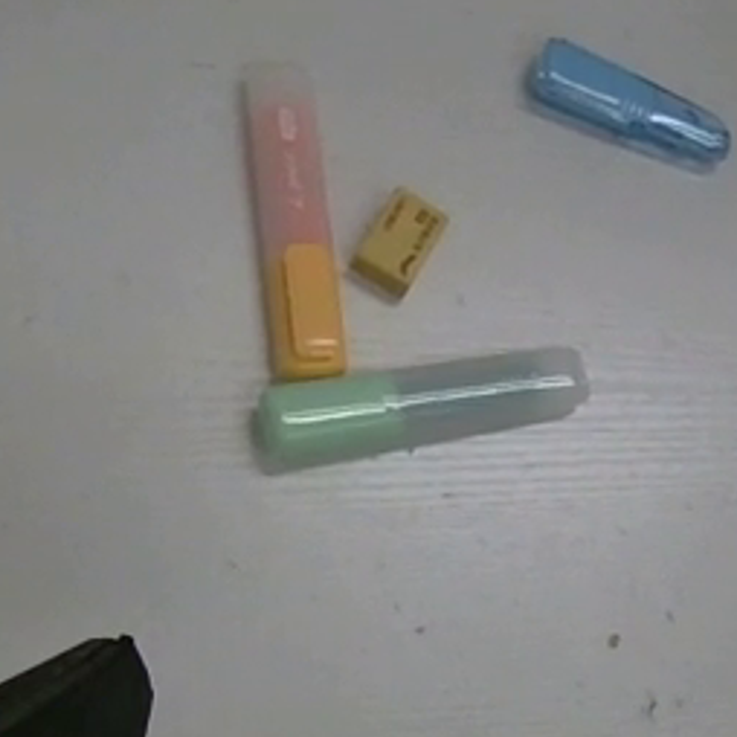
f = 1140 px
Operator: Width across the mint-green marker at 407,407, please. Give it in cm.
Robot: 2.5
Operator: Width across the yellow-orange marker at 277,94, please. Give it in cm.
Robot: 2.5
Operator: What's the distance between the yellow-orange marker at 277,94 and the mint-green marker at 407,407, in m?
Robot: 0.122
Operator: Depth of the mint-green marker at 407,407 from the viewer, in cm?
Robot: 38.2
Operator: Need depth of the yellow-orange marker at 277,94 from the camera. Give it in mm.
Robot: 397
